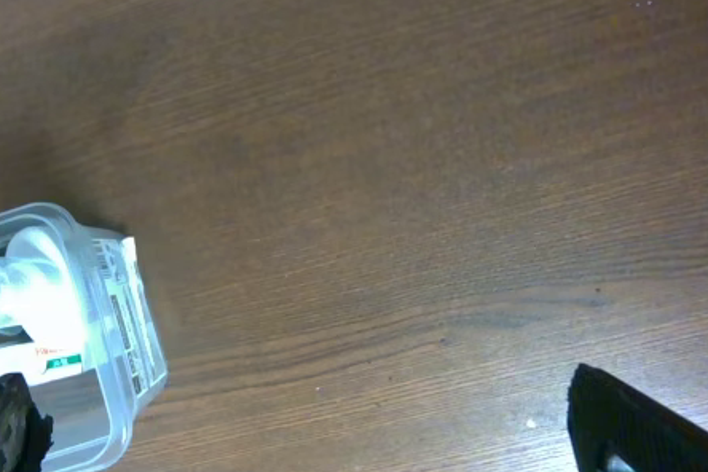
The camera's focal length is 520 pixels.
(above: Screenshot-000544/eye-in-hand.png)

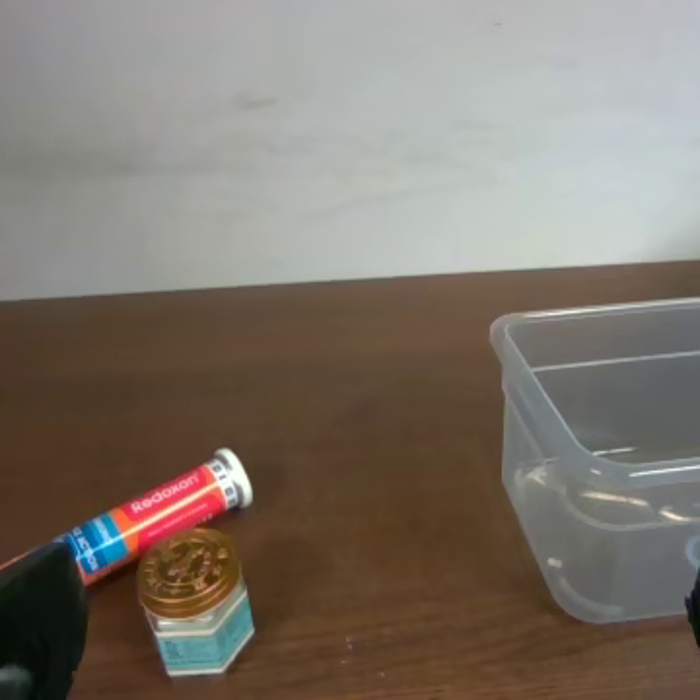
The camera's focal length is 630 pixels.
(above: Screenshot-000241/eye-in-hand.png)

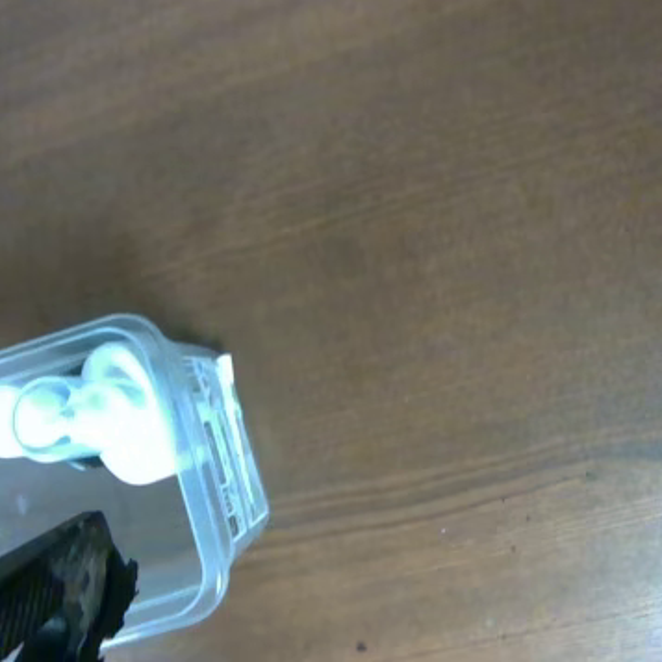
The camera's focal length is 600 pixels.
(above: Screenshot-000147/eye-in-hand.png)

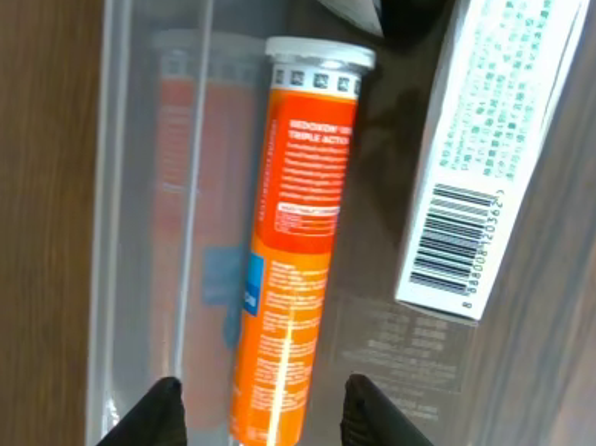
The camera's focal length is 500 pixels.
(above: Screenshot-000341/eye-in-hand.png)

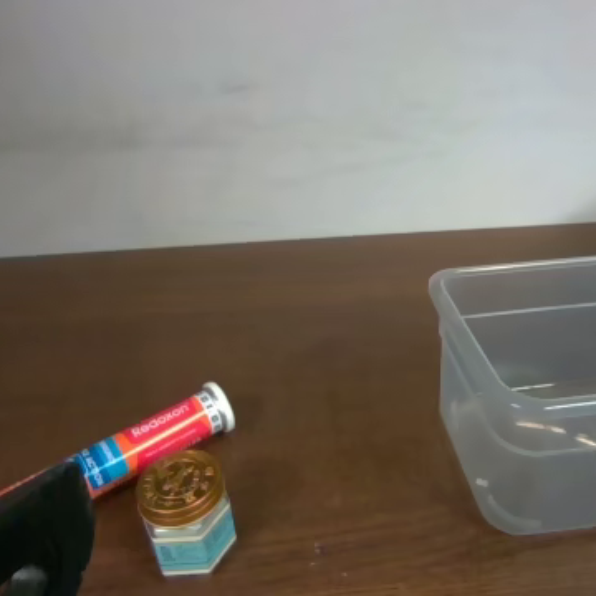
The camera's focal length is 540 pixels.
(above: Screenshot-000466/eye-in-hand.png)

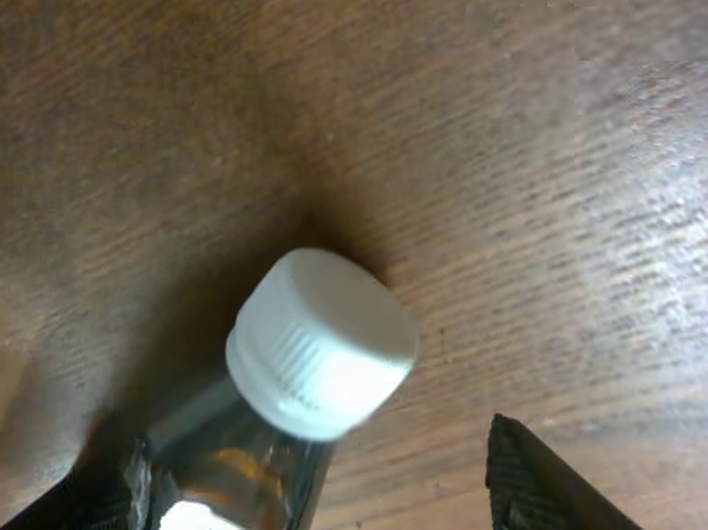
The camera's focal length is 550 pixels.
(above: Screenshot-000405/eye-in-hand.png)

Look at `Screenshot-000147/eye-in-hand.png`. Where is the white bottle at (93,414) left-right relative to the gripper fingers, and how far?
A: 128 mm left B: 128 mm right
A
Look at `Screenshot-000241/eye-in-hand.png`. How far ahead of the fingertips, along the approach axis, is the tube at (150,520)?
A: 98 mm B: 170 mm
B
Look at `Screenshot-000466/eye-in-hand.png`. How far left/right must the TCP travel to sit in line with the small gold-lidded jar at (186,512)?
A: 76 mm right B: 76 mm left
B
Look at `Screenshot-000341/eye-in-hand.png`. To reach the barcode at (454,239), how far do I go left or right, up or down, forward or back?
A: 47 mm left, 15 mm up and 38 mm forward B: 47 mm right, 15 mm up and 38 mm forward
B
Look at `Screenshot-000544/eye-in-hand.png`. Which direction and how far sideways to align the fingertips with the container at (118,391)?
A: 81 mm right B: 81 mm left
B
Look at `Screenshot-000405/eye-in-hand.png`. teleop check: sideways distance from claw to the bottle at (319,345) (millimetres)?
4 mm right
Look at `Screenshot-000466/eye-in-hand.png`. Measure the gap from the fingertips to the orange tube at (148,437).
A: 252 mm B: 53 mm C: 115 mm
A
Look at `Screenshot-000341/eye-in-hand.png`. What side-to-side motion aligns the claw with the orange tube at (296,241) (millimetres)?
9 mm right
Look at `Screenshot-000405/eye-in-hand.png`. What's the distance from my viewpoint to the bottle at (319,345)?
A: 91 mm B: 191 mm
A
